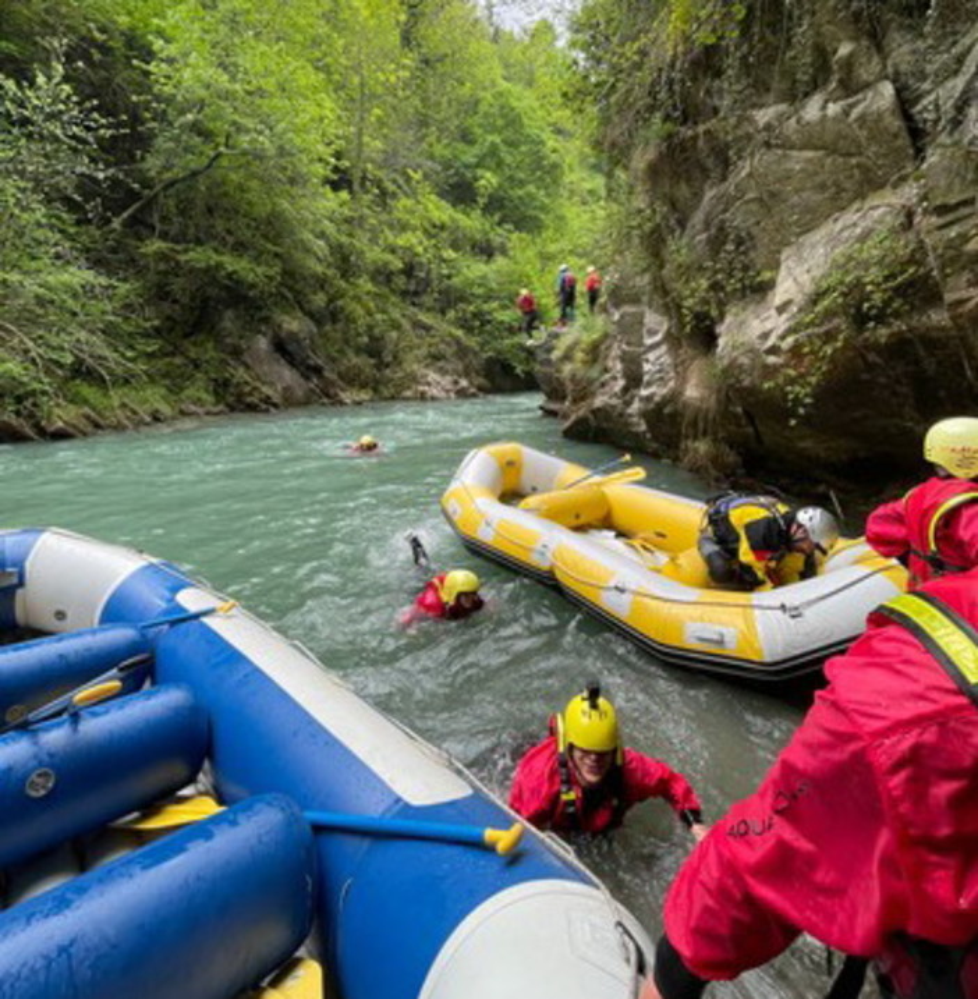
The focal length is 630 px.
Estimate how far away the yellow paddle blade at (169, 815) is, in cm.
214.8
